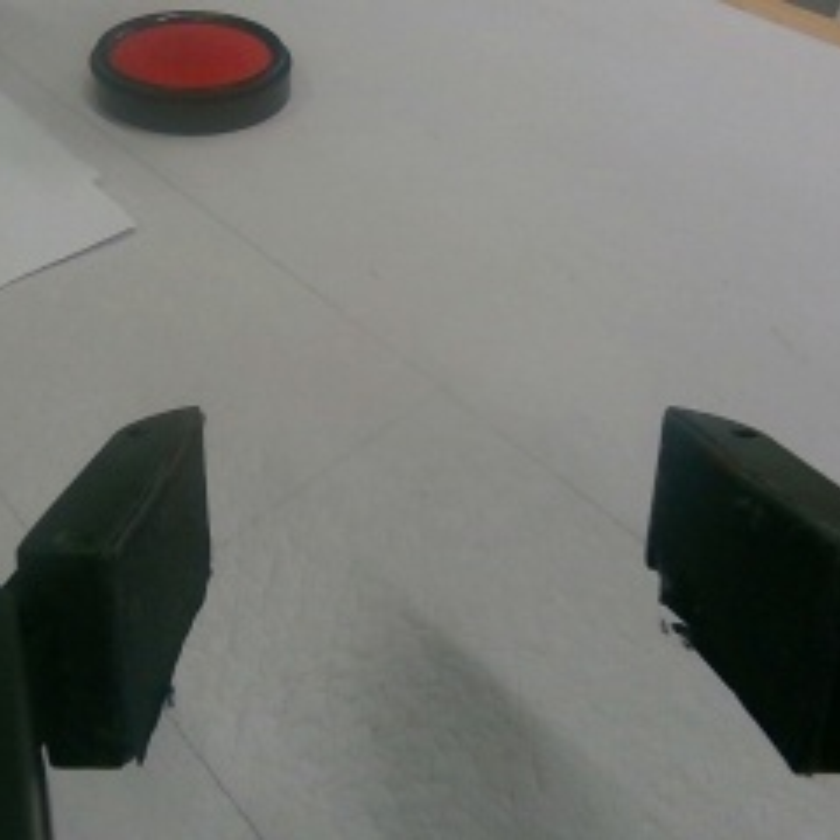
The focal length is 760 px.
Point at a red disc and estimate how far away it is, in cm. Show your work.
Location: (180, 57)
Opposite edges: (110, 56), (271, 56)
Size in pixels = 271 - 110 = 161 px
True size ~ 5.5 cm
Distance from the camera = focal length * true size / size in pixels = 760 * 5.5 / 161 = 26.0 cm
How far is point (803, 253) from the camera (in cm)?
23.0
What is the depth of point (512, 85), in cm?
29.1
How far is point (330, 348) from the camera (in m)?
0.189
